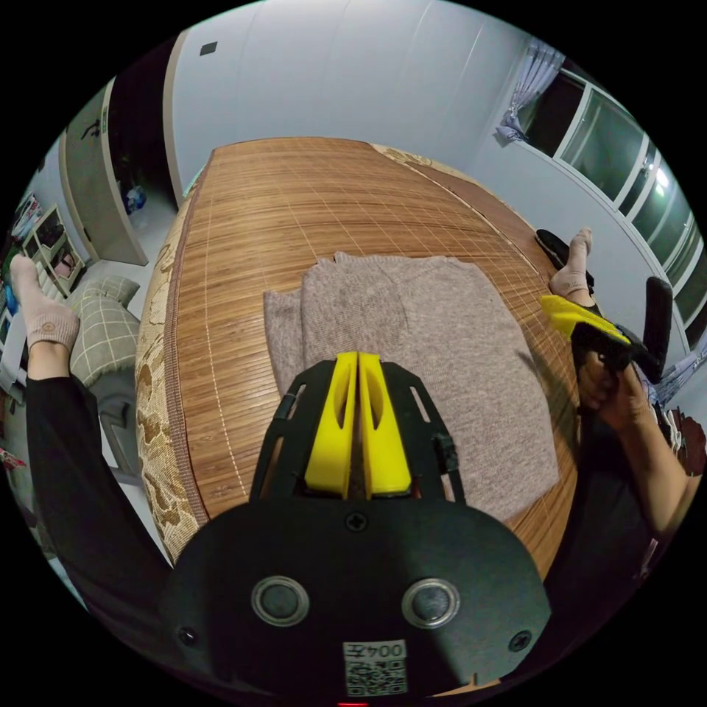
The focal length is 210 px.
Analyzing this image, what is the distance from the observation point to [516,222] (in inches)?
29.81

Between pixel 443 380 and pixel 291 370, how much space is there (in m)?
0.142

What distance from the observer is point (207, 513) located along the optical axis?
0.110m

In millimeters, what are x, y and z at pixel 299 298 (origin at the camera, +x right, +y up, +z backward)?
(-57, 63, -202)

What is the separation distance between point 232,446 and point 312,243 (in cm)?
27.4

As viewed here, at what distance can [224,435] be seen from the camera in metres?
0.143

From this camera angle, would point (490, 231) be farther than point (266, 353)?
Yes

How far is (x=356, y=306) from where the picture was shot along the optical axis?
0.209 meters

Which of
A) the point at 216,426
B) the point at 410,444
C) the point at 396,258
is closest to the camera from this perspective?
the point at 410,444

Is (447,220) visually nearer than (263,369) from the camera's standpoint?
No

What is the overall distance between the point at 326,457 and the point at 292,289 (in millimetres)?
203

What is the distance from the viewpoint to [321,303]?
0.200 m

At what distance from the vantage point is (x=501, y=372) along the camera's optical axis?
216mm

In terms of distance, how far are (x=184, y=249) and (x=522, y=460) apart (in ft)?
1.702

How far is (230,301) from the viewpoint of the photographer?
7.81 inches

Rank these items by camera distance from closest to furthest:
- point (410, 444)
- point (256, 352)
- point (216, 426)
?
1. point (410, 444)
2. point (216, 426)
3. point (256, 352)

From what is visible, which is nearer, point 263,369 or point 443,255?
point 263,369

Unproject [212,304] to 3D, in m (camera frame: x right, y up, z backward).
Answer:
(-0.157, 0.061, -0.192)

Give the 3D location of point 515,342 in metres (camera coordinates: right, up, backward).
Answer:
(0.231, 0.025, -0.248)

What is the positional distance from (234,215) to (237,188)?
6.20 inches

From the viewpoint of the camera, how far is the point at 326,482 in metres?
0.061

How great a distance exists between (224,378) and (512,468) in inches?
11.66

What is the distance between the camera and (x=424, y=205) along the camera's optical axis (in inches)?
17.57
